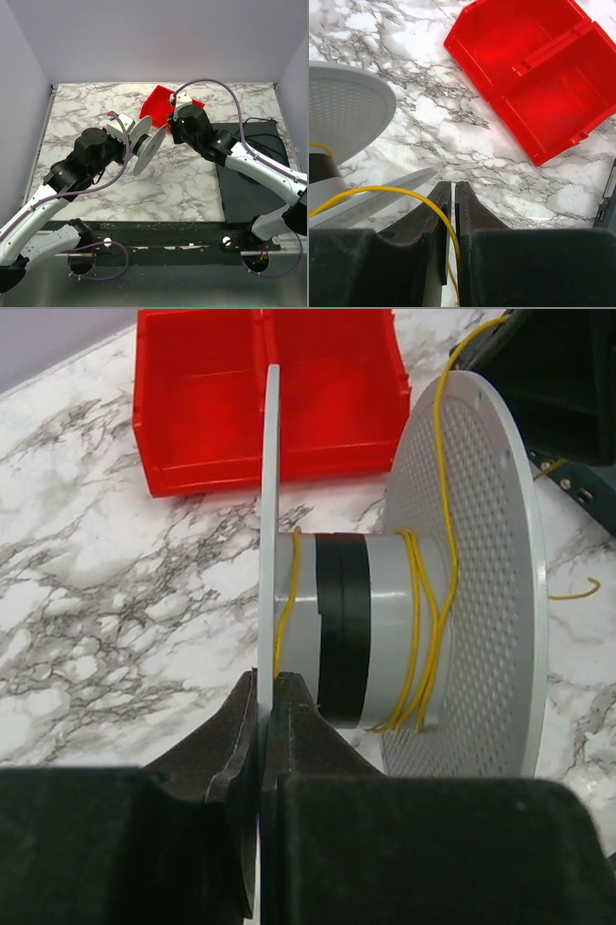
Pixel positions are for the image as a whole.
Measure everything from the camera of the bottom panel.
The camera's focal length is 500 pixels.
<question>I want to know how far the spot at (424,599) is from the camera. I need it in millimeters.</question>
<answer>172 millimeters.</answer>
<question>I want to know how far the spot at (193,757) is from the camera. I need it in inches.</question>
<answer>3.2 inches.</answer>
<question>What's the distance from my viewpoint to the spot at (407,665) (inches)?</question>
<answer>6.8 inches.</answer>
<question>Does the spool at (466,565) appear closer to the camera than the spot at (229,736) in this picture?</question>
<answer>No.</answer>
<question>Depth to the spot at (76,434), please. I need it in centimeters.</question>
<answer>53.7 centimeters.</answer>
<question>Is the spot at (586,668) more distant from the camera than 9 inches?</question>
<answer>Yes.</answer>
